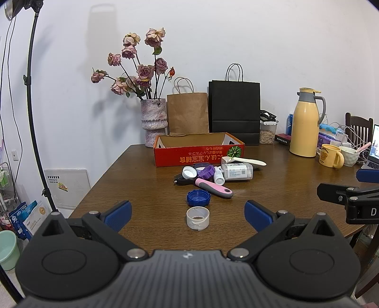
When you look at this picture and think about how far things are from the camera, which would you say is nearer, the blue cap @ (198, 198) or the brown wooden table @ (147, 180)? the blue cap
Distance between pixel (163, 245) and the blue cap @ (198, 198) please
Use cm. 14.6cm
With the open red box @ (199, 155) as zero, what's the depth of the black bag @ (234, 111), in cm? 20.8cm
What margin of depth does the white cap @ (189, 172) have over pixel (163, 245), in cm? 21.3cm
